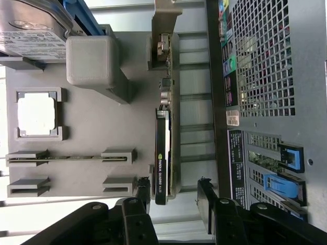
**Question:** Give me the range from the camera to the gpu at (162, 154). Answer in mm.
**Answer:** 188 mm

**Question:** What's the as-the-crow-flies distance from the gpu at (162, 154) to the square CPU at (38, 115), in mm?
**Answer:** 162 mm

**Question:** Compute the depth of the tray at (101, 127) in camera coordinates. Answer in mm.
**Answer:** 259 mm

